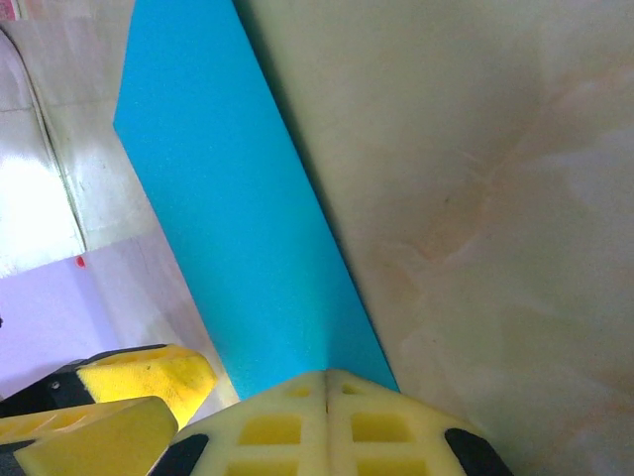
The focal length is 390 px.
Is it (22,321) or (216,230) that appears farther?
(22,321)

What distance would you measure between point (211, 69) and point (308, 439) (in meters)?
0.082

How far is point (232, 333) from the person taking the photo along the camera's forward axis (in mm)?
144

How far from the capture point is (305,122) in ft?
0.239

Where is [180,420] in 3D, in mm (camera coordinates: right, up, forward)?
(-62, -82, 172)

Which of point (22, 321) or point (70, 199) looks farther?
point (22, 321)

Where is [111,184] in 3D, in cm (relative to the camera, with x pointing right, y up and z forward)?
(-12.6, 3.2, 23.1)

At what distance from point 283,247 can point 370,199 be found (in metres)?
0.034

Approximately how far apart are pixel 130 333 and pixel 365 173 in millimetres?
425

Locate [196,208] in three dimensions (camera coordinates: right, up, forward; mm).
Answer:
(-41, 10, 129)

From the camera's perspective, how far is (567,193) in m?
0.042

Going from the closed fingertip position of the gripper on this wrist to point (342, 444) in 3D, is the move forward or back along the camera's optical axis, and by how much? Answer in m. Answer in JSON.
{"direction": "back", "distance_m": 0.032}

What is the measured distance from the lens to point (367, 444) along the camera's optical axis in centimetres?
6.0

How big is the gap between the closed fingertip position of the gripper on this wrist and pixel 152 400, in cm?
7.0

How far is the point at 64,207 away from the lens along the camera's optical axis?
437mm

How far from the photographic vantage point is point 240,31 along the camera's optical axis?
0.077 m

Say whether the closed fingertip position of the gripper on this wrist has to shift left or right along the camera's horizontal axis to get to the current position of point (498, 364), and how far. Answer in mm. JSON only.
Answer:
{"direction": "right", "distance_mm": 25}

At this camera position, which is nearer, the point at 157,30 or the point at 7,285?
the point at 157,30

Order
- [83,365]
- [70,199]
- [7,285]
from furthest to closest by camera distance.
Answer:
[7,285] > [70,199] > [83,365]

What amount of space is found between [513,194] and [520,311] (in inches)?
0.63

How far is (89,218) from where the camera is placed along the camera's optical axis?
0.366 m

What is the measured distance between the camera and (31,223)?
42.2 cm

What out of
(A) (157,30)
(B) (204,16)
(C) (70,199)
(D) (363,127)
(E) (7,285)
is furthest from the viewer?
(E) (7,285)

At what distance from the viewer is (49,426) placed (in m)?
0.122

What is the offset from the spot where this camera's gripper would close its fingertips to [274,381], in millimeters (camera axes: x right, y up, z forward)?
(-16, -10, 33)

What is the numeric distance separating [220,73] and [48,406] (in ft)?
0.585

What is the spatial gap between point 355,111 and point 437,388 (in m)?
0.050
